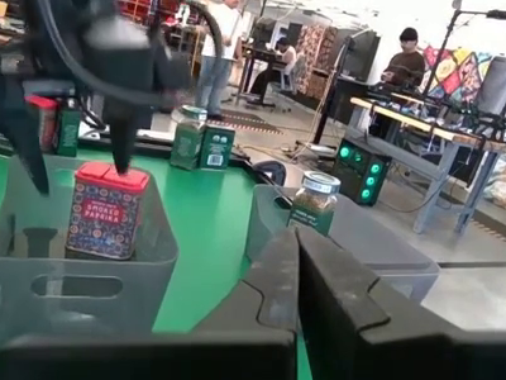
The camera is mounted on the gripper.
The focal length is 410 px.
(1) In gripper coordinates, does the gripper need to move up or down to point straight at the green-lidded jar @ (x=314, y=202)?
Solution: Down.
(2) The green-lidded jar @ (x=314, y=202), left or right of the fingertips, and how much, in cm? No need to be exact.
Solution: 7 cm right.
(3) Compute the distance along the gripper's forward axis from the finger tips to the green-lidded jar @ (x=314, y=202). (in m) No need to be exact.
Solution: About 0.35 m.
